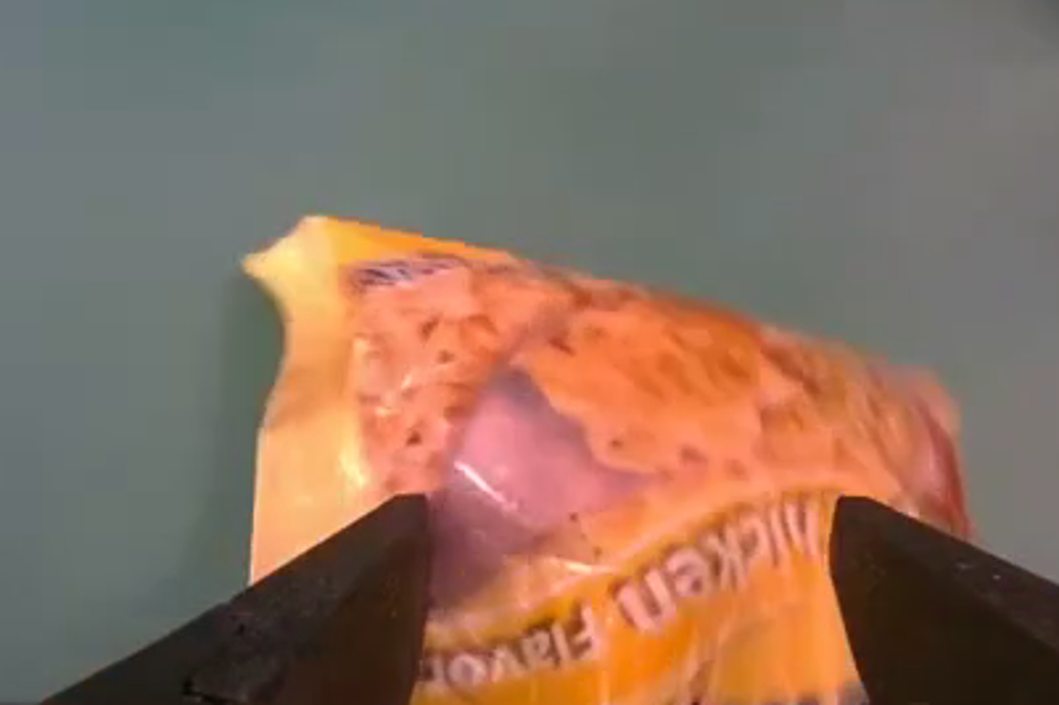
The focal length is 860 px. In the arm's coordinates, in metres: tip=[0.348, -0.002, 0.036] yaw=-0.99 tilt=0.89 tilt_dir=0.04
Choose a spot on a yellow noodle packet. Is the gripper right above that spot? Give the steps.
Yellow noodle packet: at (603, 534)
Going straight down, the gripper lands at: (618, 538)
Gap right in the image ≈ -0.001 m
Gap up in the image ≈ 0.000 m
Image right, in the arm's axes = (cos(yaw), sin(yaw)) = (cos(-0.99), sin(-0.99)) = (0.549, -0.836)
Image up, in the arm's axes = (-sin(yaw), cos(yaw)) = (0.836, 0.549)
Move = gap right * image right + gap up * image up = -0.001 * (0.549, -0.836) + 0.000 * (0.836, 0.549) = (-0.001, 0.001) m
Target = tip + move = (0.348, -0.002) + (-0.001, 0.001) = (0.347, -0.001) m
Distance to move = sqrt((-0.001)^2 + 0.001^2) = 0.001 m
Lined up (within 0.02 m)? 0.001 < 0.02, so yes
